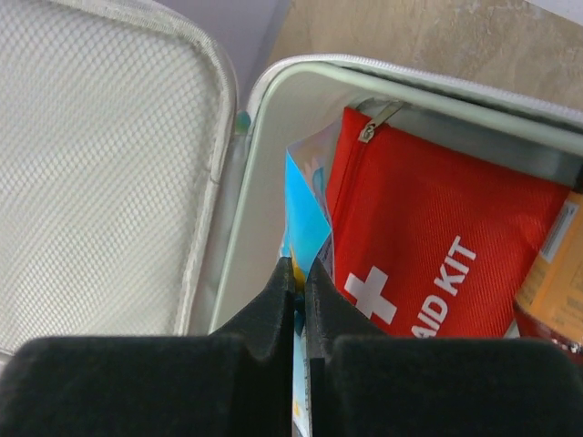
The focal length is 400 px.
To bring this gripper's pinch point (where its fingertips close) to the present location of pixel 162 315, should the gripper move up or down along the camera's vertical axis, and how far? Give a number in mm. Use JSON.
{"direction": "down", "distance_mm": 42}

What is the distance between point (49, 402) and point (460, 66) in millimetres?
232

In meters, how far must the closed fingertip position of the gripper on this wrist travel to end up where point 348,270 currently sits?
0.092

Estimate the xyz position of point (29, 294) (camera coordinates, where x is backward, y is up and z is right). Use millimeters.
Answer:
(-250, -48, -164)

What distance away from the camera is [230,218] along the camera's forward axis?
234mm

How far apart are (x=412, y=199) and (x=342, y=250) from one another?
0.188 feet

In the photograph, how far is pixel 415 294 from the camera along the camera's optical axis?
0.202 meters

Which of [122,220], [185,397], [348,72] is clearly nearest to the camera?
[185,397]

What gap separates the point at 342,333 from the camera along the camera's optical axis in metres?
0.079

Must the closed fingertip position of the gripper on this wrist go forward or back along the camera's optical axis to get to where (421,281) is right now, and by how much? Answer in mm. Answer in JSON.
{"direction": "forward", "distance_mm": 50}

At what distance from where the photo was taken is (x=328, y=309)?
0.309ft

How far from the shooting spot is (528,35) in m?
0.186

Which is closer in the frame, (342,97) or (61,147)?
(61,147)

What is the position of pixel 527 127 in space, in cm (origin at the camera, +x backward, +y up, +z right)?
(-11.8, 2.8, 7.2)

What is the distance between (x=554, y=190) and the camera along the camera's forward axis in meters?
0.157

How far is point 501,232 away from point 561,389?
15.6cm

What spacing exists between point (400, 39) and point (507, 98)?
0.456ft

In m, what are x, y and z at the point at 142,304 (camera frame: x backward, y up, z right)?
(-0.243, -0.053, -0.091)

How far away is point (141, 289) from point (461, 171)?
190 millimetres

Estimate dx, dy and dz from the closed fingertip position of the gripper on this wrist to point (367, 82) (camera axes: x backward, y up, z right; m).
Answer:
(-0.012, 0.073, 0.027)

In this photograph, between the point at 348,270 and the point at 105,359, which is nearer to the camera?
the point at 105,359

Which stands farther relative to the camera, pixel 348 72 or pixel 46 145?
pixel 46 145

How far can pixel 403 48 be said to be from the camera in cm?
23.6

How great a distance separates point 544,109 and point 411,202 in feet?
0.311

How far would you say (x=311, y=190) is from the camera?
12.7cm

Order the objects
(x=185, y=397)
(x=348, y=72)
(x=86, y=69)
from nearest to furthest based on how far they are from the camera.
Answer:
1. (x=185, y=397)
2. (x=348, y=72)
3. (x=86, y=69)

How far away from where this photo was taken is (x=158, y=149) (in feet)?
0.684
